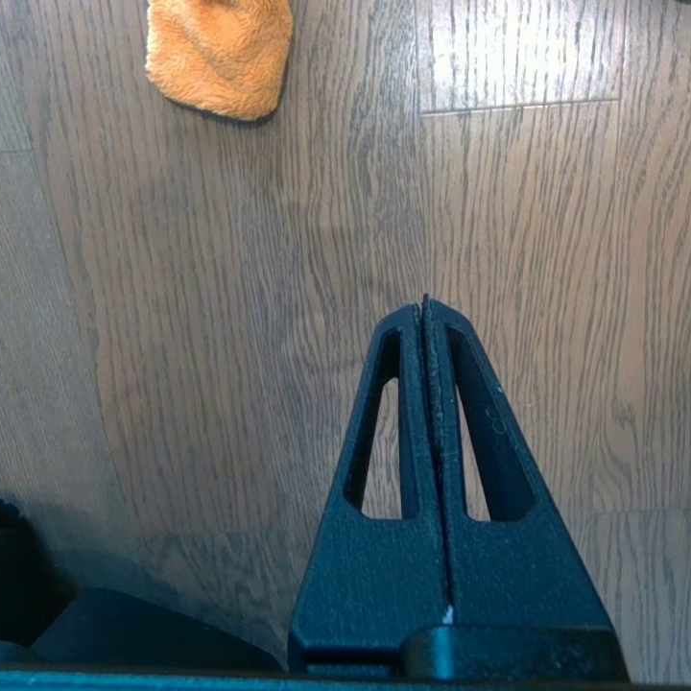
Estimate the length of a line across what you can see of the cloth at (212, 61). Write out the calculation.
Real size ≈ 8.8 cm
Edges: (145, 61), (287, 61)
Apparent size = 287 − 145 = 142 px
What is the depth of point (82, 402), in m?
0.467
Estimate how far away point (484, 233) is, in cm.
41.4
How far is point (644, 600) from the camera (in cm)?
53.6
